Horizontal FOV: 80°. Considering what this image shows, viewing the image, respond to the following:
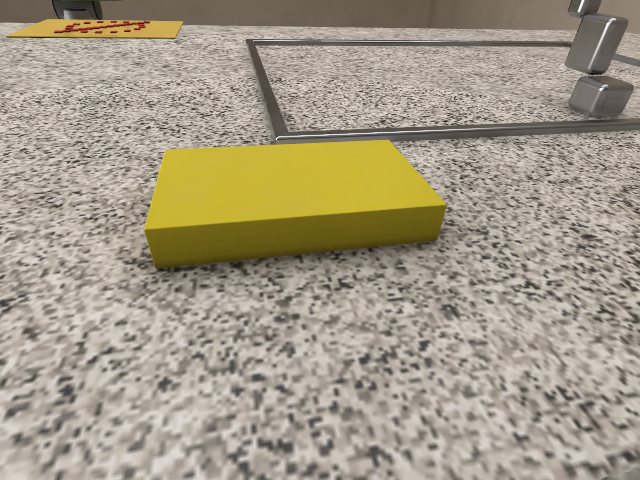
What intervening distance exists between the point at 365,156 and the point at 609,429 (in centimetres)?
26.2

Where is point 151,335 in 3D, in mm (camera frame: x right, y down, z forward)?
(-100, 57, 227)

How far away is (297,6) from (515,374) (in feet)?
17.06

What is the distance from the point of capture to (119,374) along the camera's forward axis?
0.673 feet

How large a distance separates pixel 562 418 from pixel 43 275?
12.96 inches

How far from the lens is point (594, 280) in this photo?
0.928ft

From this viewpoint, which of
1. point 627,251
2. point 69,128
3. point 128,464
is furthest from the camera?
point 69,128

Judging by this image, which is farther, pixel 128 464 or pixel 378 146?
pixel 378 146

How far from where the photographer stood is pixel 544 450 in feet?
0.60

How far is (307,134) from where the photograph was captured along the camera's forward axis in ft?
1.50

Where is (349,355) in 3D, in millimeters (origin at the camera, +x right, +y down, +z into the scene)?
(17, 67, 221)

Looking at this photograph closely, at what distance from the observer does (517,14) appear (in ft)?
11.43

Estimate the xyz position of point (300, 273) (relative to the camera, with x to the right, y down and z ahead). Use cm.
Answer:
(-1.4, 2.4, 27.6)

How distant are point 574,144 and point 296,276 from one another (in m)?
0.44

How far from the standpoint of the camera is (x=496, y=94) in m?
0.68

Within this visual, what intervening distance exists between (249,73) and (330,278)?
0.58m

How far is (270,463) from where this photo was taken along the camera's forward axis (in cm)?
17.2

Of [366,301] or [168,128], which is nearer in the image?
[366,301]

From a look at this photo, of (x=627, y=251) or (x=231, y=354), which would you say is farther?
(x=627, y=251)

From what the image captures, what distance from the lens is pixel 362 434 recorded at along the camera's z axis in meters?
0.18

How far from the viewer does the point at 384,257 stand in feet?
0.97

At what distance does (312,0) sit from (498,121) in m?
4.81

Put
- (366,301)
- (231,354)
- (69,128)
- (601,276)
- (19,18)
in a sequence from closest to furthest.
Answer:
(231,354)
(366,301)
(601,276)
(69,128)
(19,18)
